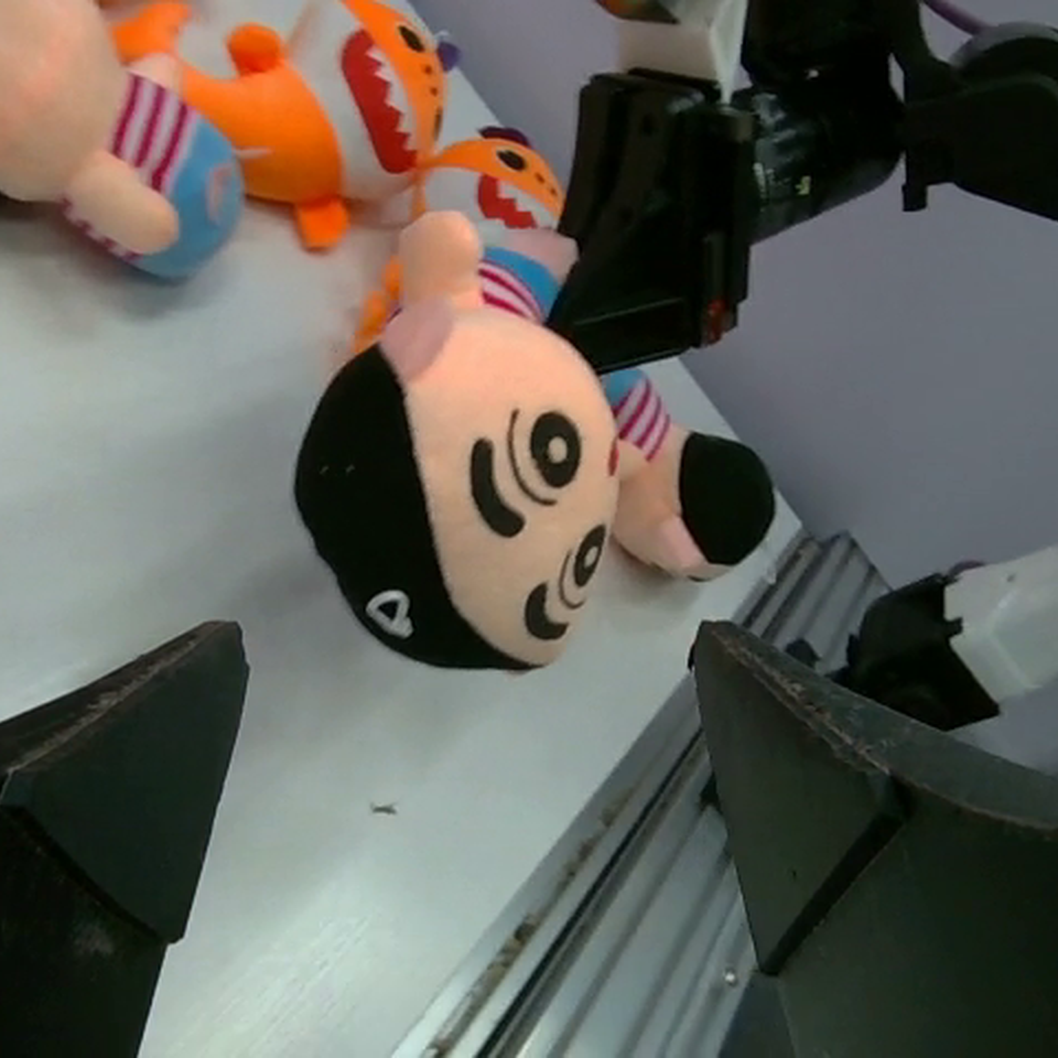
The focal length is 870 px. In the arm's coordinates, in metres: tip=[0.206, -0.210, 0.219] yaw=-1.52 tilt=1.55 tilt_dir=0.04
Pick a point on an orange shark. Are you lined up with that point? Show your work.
Orange shark: at (327, 111)
Going straight down, the gripper lands at: (95, 909)
Error right in the picture ≈ -0.011 m (as if seen from straight overhead; perspective puts the point's pixel right of the landing spot)
Error up in the picture ≈ 0.419 m
Picture right, in the arm's axes = (cos(yaw), sin(yaw)) = (cos(-1.52), sin(-1.52)) = (0.051, -0.999)
Picture up, in the arm's axes = (-sin(yaw), cos(yaw)) = (0.999, 0.051)
Move = error right × picture right + error up × picture up = -0.011 × (0.051, -0.999) + 0.419 × (0.999, 0.051) = (0.418, 0.032) m
Goal = tip + move = (0.206, -0.210) + (0.418, 0.032) = (0.624, -0.178) m
Length of the move = √(0.418² + 0.032²) = 0.419 m
Lined up (within 0.02 m)? 0.419 ≥ 0.02, so no
